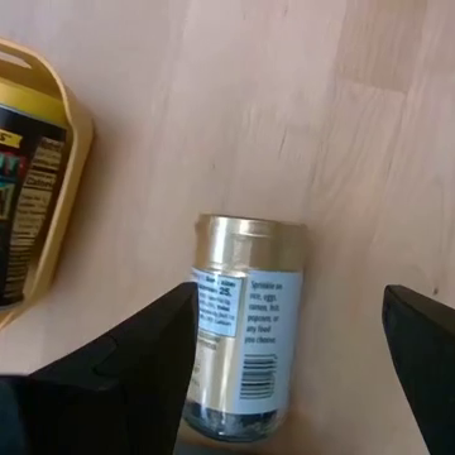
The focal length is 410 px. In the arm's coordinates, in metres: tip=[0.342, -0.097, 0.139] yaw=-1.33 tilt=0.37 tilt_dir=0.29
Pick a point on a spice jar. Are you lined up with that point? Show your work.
Spice jar: at (247, 321)
Going straight down, the gripper lands at: (269, 274)
Gap right in the picture ≈ -0.011 m
Gap up in the picture ≈ -0.023 m
Picture right, in the arm's axes = (cos(yaw), sin(yaw)) = (cos(-1.33), sin(-1.33)) = (0.238, -0.971)
Picture up, in the arm's axes = (-sin(yaw), cos(yaw)) = (0.971, 0.238)
Move = gap right * picture right + gap up * picture up = -0.011 * (0.238, -0.971) + (-0.023) * (0.971, 0.238) = (-0.025, 0.005) m
New position = tip + move = (0.342, -0.097) + (-0.025, 0.005) = (0.317, -0.092) m
Distance to move = sqrt((-0.025)^2 + 0.005^2) = 0.025 m
Lined up (within 0.02 m)? 0.025 >= 0.02, so no
